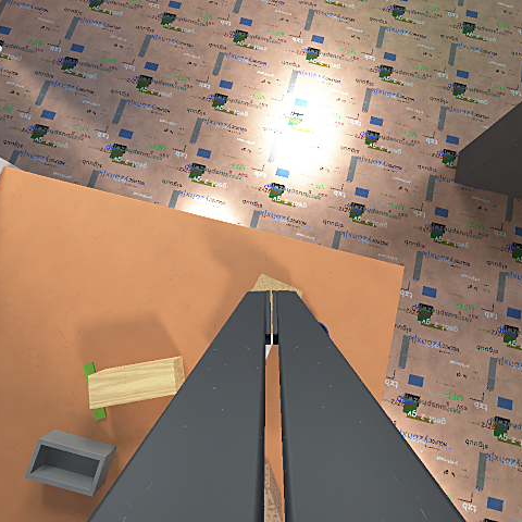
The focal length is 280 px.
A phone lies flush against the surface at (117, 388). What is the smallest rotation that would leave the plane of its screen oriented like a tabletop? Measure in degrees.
~0 degrees
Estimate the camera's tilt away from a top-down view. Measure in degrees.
~10 degrees
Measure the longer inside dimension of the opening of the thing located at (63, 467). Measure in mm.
~88 mm
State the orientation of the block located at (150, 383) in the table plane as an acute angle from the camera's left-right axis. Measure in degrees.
~9 degrees
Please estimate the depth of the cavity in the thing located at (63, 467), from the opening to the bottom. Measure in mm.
~25 mm
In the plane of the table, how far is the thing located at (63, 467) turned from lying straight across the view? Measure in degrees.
~15 degrees
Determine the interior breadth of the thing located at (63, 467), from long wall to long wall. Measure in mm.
~39 mm
